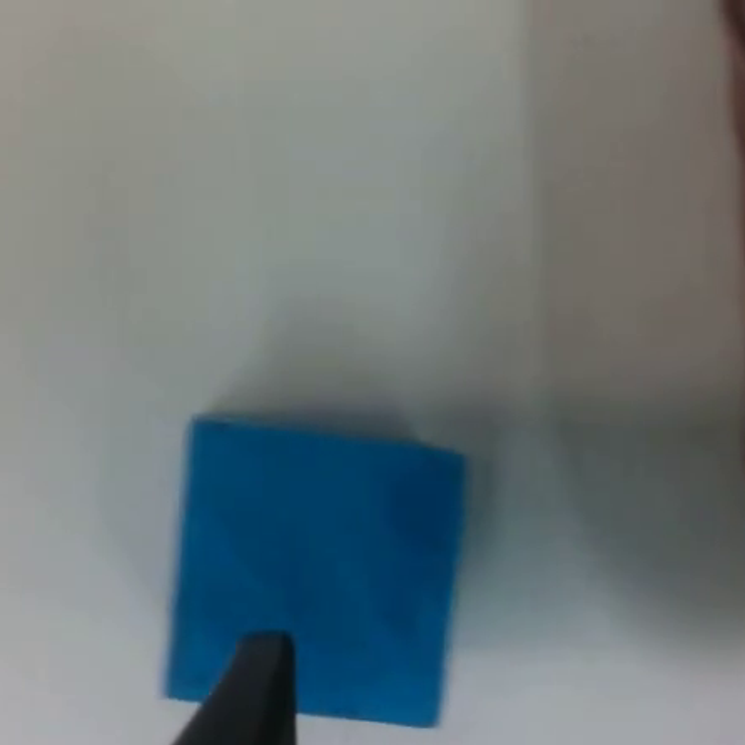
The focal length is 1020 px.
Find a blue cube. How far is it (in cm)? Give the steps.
Position in the image: (316, 570)
Opposite edges: (299, 710), (331, 432)
Size in pixels = √((331 − 299)² + (710 − 432)²) = 280 px
Physical size ≈ 4.9 cm
Distance = focal length × physical size / size in pixels = 1020 × 4.9 / 280 = 17.9 cm
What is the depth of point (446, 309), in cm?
22.9
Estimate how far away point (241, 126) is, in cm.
22.6
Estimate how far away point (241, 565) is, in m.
0.179
